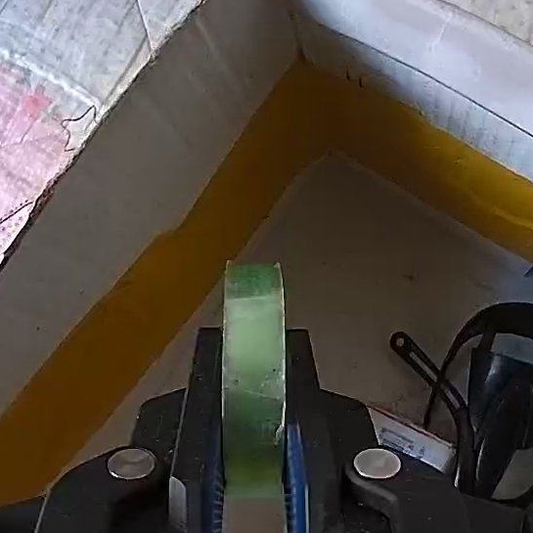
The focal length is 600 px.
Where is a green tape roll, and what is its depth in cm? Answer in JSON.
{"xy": [251, 288], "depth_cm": 10.9}
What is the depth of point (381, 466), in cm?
8.0
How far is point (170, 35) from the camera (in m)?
0.12
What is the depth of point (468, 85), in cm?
11.9
